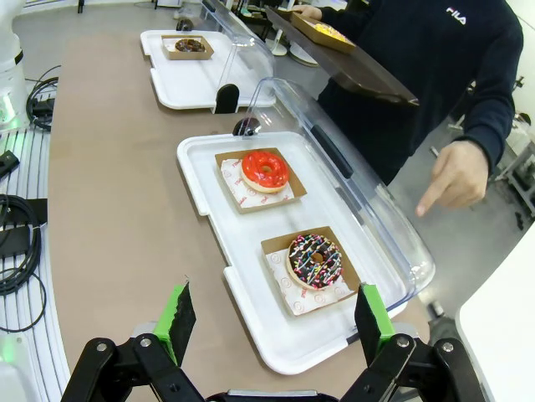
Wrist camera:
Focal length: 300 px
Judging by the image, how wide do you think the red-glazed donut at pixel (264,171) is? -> 8.9 cm
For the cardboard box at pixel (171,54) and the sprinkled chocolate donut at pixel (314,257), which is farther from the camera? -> the cardboard box
